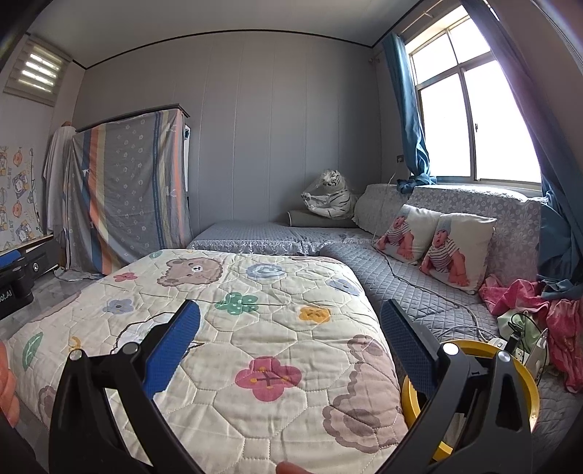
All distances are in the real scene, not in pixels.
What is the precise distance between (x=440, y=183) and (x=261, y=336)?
2012 millimetres

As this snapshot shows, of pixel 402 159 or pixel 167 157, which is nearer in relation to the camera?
pixel 167 157

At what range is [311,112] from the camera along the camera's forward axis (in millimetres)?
2299

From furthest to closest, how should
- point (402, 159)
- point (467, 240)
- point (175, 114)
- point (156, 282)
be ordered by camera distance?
1. point (402, 159)
2. point (175, 114)
3. point (467, 240)
4. point (156, 282)

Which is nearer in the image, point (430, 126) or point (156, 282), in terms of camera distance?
point (156, 282)

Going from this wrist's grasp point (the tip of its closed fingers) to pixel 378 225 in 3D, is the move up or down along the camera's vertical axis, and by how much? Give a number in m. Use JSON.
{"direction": "up", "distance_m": 0.142}

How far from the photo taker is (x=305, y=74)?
2.181 meters

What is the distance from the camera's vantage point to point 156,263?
64.9 centimetres

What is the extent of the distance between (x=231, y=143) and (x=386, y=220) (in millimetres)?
1774

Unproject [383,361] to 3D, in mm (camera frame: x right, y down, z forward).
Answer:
(140, 187, 280)

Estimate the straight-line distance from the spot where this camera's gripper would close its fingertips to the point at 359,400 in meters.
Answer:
0.187

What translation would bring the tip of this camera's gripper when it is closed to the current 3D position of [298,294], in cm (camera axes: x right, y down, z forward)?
(1.4, 9.1, 35.9)

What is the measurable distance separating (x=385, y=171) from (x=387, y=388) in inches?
103.59

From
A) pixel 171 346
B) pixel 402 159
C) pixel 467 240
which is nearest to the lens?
pixel 171 346

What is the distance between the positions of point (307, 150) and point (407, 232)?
158.8cm

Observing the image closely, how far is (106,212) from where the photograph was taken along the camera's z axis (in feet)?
5.496

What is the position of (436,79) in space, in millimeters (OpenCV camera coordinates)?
(1420, -1543, 1423)

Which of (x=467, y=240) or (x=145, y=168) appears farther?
(x=145, y=168)

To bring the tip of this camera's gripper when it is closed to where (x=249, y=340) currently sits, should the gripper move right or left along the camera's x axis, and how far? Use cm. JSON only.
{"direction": "left", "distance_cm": 6.9}

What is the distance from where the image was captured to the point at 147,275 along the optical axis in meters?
0.546

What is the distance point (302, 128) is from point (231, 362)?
2.501 m

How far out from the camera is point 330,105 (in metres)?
2.307

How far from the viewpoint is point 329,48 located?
2127mm

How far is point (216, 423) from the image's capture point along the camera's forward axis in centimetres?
16.3

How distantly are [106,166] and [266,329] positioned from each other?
93.00 inches

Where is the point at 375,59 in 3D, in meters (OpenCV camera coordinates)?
(1.132, -2.396, 2.164)

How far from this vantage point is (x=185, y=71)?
1.947 m
